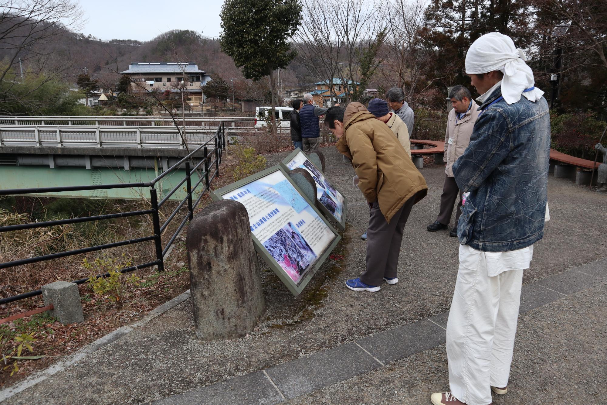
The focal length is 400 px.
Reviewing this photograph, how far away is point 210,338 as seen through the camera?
285cm

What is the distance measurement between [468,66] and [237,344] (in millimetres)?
2268

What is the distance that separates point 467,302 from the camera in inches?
81.1

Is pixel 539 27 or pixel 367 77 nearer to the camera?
pixel 539 27

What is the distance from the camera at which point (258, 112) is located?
20.6 m

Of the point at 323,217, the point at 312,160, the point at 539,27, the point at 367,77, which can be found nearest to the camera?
the point at 323,217

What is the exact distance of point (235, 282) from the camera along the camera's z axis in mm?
2764

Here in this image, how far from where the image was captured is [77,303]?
3.20 m

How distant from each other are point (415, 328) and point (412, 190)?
105cm

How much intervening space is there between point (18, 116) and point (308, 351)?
25451 millimetres

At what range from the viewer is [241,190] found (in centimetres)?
331

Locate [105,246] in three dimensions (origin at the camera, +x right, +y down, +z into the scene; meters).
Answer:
(-1.80, 0.40, 3.67)

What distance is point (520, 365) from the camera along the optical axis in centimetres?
262

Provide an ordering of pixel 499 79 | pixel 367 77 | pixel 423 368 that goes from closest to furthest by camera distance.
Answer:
1. pixel 499 79
2. pixel 423 368
3. pixel 367 77

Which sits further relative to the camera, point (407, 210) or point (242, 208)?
point (407, 210)

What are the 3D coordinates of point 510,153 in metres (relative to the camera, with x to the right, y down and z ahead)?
(1.01, -0.24, 1.96)

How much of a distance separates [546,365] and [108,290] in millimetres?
3363

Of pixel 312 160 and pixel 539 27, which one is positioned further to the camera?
pixel 539 27

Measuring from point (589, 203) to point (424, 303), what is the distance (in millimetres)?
5257

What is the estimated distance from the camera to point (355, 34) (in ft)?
48.8

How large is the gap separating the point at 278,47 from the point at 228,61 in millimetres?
12590

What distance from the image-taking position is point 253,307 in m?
2.97

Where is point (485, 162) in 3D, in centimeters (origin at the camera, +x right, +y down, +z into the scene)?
(89, -20, 198)
